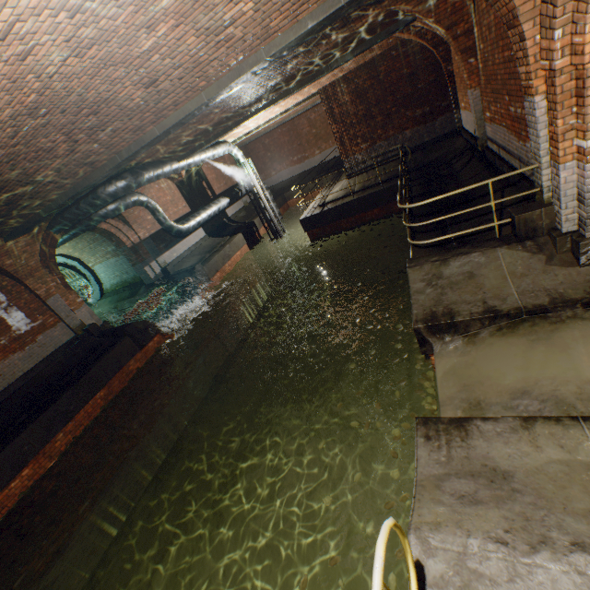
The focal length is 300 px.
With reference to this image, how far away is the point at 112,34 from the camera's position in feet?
9.89

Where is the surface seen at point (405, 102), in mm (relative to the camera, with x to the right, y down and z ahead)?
(4563, -7961, 12219)

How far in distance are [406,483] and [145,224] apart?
49.5ft

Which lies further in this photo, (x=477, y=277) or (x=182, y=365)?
(x=182, y=365)

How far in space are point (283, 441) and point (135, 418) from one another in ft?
17.0

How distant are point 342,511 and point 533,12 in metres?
10.1

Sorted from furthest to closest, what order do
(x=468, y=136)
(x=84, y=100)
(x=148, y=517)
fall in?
(x=468, y=136)
(x=148, y=517)
(x=84, y=100)

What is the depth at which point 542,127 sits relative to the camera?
4.04 m

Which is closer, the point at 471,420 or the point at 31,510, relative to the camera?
the point at 471,420

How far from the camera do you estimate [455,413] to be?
12.1ft

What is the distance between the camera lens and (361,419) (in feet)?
31.8

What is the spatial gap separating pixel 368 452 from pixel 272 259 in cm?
1416

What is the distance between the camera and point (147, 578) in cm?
820

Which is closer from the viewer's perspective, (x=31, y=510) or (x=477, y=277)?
(x=477, y=277)

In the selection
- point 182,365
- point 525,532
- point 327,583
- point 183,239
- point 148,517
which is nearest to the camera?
point 525,532

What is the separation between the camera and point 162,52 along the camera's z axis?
3701 mm

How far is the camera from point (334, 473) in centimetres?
880

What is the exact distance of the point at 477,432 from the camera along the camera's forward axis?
3.02m

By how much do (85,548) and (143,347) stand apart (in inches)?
229

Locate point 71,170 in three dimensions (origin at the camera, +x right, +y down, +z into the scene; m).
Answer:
(-4.61, -2.57, 6.08)

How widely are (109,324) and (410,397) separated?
38.9ft

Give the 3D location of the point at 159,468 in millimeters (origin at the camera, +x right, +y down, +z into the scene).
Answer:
(-4836, 6181, 10492)

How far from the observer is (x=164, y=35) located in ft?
11.2
